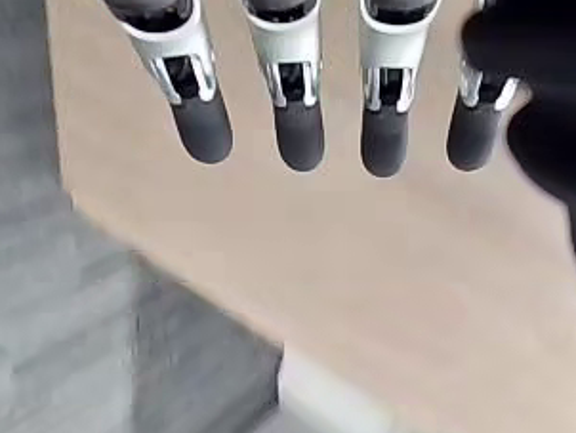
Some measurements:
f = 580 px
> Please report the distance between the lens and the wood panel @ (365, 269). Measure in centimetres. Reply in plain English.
Estimated at 67.3 centimetres.
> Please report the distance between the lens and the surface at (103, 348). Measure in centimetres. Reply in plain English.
Estimated at 129.8 centimetres.
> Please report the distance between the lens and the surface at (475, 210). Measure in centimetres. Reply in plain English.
Estimated at 55.3 centimetres.
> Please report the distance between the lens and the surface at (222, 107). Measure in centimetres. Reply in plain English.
Estimated at 16.4 centimetres.
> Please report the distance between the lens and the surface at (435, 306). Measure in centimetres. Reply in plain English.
Estimated at 62.8 centimetres.
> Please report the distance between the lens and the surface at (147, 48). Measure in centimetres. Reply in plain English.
Estimated at 12.1 centimetres.
